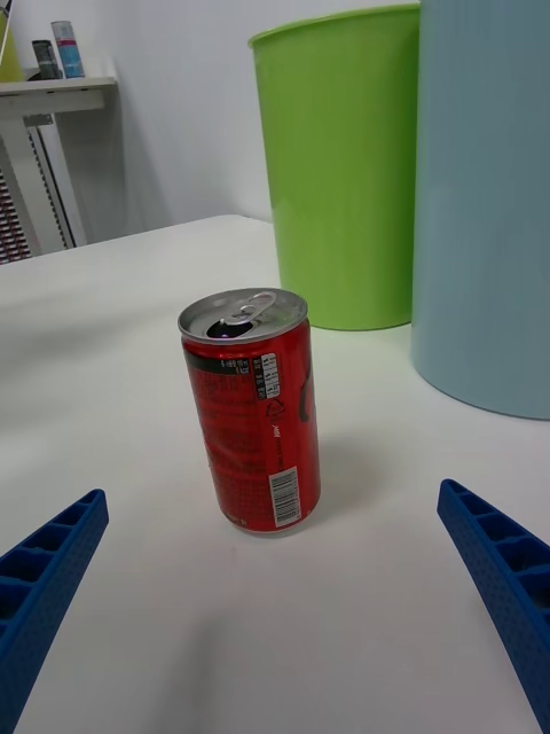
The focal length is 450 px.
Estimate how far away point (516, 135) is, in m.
0.20
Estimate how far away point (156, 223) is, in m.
1.34
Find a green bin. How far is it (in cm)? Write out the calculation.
Pixel: (337, 161)
Edges: (333, 15), (374, 329)
Apparent size = √((374 - 333)² + (329 - 15)²) = 317 px
True size ≈ 22.0 cm
Distance from the camera = focal length · true size / apparent size = 450 · 22.0 / 317 = 31.2 cm
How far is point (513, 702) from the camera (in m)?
0.14
